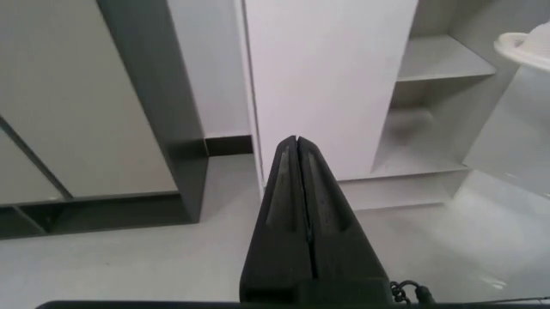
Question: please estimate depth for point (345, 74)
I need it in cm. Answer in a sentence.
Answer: The camera is separated from point (345, 74) by 44.2 centimeters.

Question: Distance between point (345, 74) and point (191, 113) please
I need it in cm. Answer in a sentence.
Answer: The real-world distance between point (345, 74) and point (191, 113) is approximately 42.0 centimeters.

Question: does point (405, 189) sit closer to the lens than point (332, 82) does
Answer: No.

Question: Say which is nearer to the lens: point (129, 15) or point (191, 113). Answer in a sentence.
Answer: The nearer to the camera, of point (129, 15) and point (191, 113), is point (129, 15).

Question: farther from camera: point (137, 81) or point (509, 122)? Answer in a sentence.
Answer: Comparing how far point (137, 81) and point (509, 122) are from the camera, the farther is point (509, 122).

